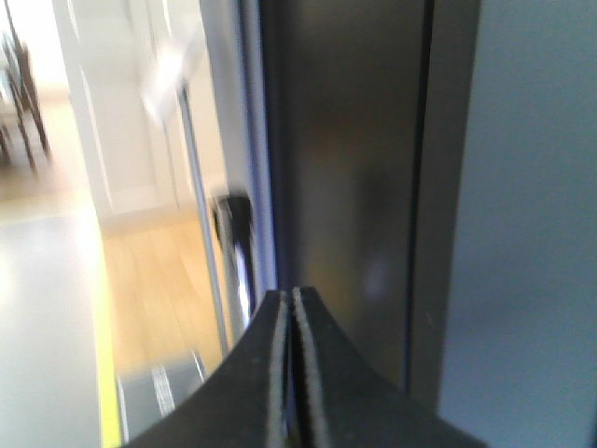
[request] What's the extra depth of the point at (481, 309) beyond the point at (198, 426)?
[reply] 55.1 centimetres.
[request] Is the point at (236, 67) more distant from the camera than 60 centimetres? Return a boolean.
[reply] True
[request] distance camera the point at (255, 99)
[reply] 100.0 centimetres.
